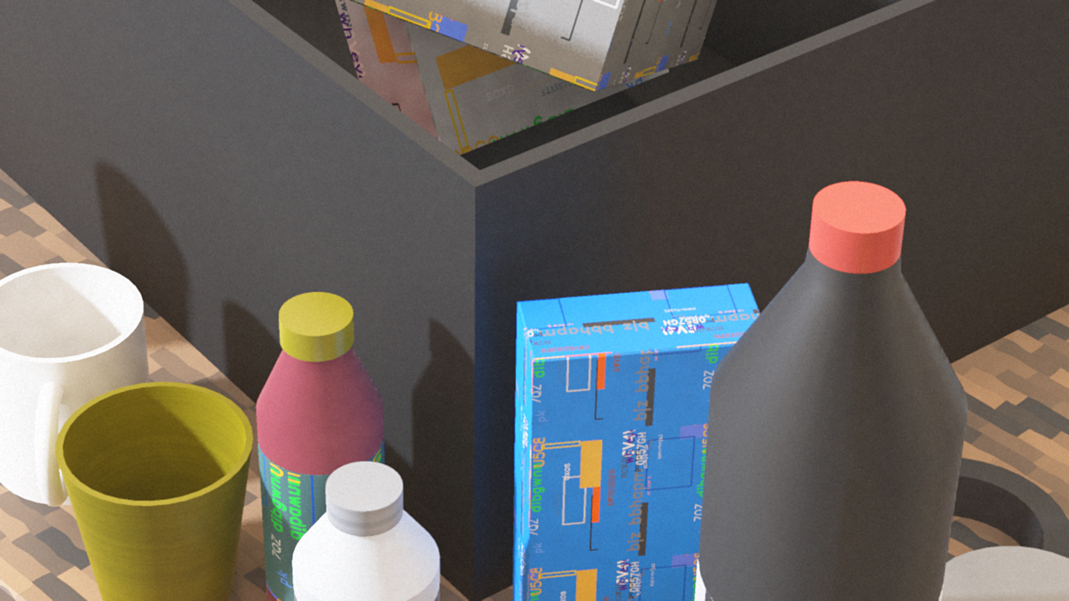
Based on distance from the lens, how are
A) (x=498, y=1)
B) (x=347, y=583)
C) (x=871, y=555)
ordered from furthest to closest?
(x=498, y=1)
(x=347, y=583)
(x=871, y=555)

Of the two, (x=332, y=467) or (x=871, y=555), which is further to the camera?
(x=332, y=467)

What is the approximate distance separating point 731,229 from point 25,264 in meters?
0.410

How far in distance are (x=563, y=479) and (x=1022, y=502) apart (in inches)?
9.57

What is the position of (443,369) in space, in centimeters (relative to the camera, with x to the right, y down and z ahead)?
(-3.8, 2.9, 110.0)

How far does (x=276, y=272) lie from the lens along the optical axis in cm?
119.7

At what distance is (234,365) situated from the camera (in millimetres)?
1271

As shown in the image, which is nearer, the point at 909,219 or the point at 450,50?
the point at 909,219

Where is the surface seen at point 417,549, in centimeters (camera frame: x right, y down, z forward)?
(-4.6, 9.8, 103.7)

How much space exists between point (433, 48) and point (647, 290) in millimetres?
298

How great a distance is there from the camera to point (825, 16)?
4.730ft

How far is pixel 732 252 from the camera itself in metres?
1.148

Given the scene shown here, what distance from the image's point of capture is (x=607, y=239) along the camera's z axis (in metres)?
1.091

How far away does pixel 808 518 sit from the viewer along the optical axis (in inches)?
34.61

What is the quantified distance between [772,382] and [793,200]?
29.5cm

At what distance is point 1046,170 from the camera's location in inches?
50.06

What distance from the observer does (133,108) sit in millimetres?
1260
